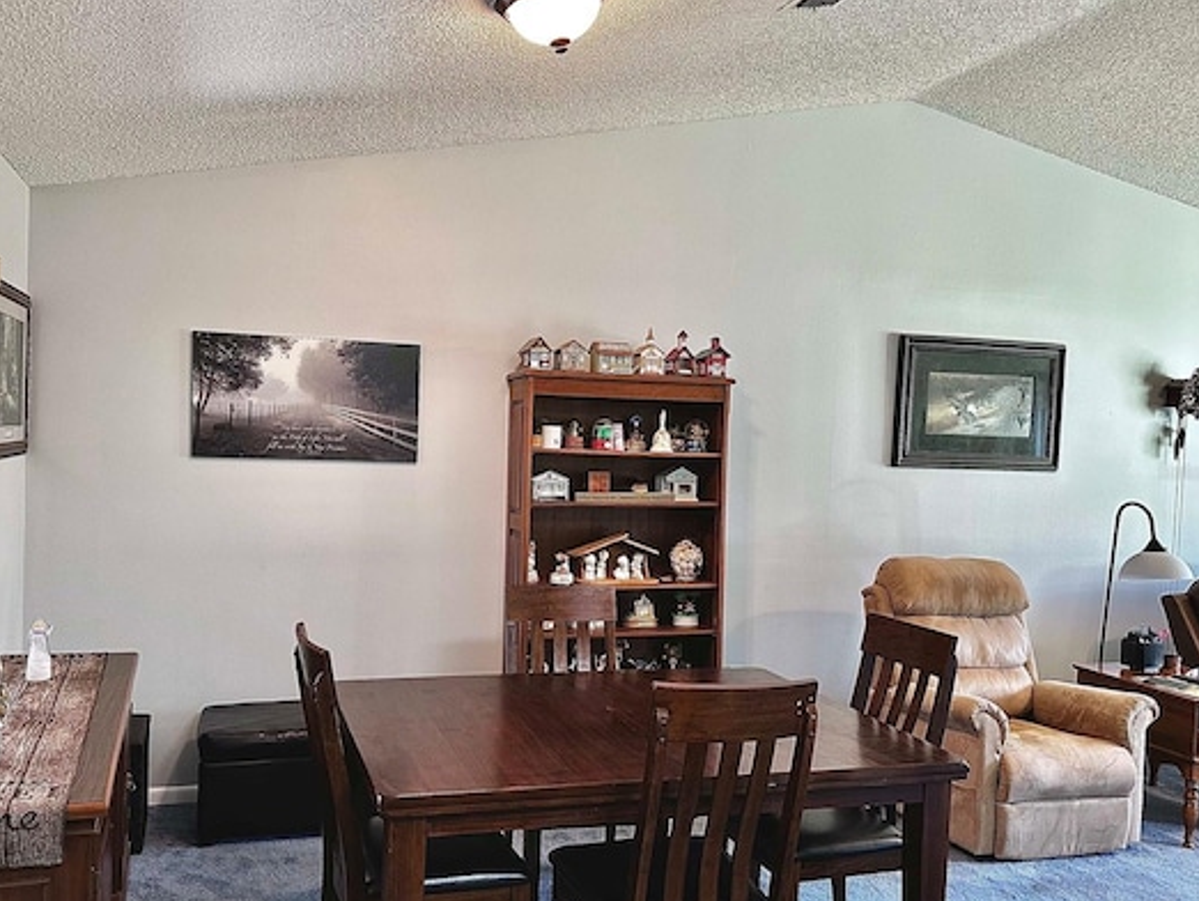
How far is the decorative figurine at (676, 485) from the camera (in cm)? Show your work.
Opposite edges: (654, 483), (698, 483)
Actual size ~ 19.4 cm
Size in the image = 698 - 654 = 44 px
Focal length ~ 1070 px
Depth = focal length * actual size / size in the image = 1070 * 19.4 / 44 = 471.8 cm
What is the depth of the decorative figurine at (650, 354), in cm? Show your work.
Opposite edges: (650, 327), (649, 374)
Actual size ~ 20.0 cm
Size in the image = sqrt((650 - 649)**2 + (374 - 327)**2) = 47 px
Depth = focal length * actual size / size in the image = 1070 * 20.0 / 47 = 455.3 cm
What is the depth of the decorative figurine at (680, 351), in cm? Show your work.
Opposite edges: (680, 330), (680, 375)
Actual size ~ 18.7 cm
Size in the image = 375 - 330 = 45 px
Depth = focal length * actual size / size in the image = 1070 * 18.7 / 45 = 444.6 cm
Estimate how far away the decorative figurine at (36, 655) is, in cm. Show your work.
Opposite edges: (39, 619), (38, 683)
Actual size ~ 17.2 cm
Size in the image = sqrt((39 - 38)**2 + (683 - 619)**2) = 64 px
Depth = focal length * actual size / size in the image = 1070 * 17.2 / 64 = 287.6 cm
